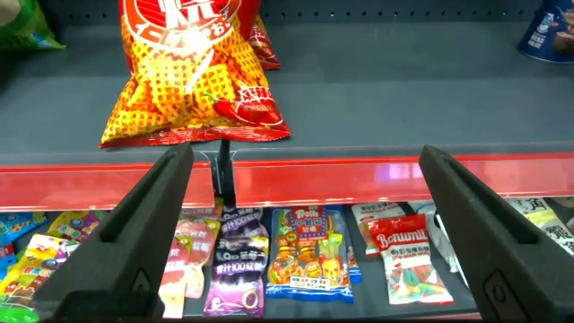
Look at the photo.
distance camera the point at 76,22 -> 38.2 cm, roughly.
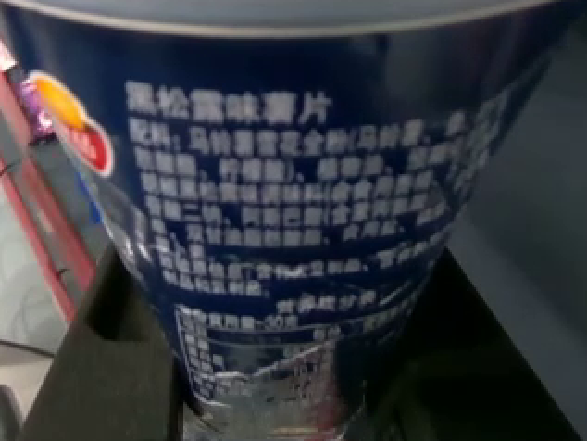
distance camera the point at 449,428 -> 8.0 cm, roughly.
